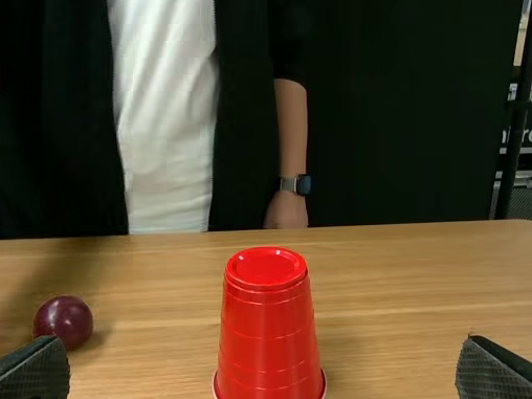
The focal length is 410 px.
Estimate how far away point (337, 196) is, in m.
0.889
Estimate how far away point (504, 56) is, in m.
0.826
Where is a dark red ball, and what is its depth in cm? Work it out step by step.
Pixel: (63, 319)
Endpoints: (38, 310), (93, 331)
Apparent span = √((93 - 38)² + (331 - 310)²) = 59 px
Actual span ≈ 5.6 cm
Distance from the camera = focal length · actual span / apparent span = 410 · 5.6 / 59 = 38.9 cm
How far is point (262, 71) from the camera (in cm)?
63.0
